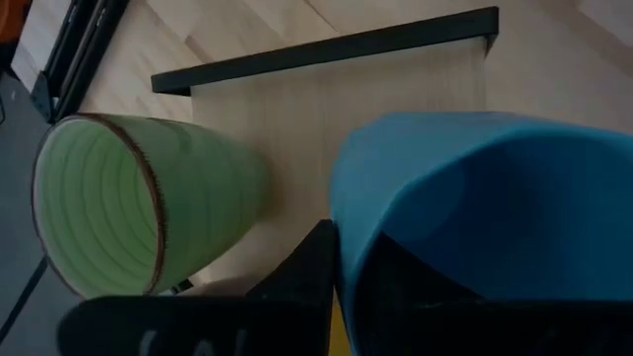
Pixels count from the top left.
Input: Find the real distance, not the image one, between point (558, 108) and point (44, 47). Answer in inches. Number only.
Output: 29.4
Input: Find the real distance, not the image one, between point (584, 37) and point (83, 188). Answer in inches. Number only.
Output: 14.7
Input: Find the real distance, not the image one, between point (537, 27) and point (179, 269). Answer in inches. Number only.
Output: 13.0
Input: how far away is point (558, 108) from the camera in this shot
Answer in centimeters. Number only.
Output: 27.2
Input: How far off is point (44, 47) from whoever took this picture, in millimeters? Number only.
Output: 543
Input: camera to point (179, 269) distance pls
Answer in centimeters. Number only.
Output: 13.6
